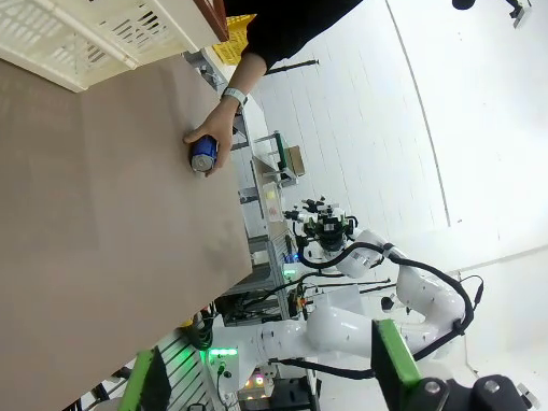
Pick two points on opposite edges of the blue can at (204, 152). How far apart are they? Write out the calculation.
Real span ≈ 7.9 cm
Edge pixels: (204, 136), (204, 171)
Apparent span = 171 - 136 = 35 px
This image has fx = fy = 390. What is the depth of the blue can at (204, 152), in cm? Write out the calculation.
Distance = focal length * real span / apparent span = 390 * 7.9 / 35 = 88.0 cm
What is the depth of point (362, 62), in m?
4.09
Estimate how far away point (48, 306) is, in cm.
33.7
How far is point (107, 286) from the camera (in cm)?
44.4
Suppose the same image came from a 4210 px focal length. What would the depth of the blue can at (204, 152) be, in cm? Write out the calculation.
Distance = focal length * real span / apparent span = 4210 * 7.9 / 35 = 950.3 cm
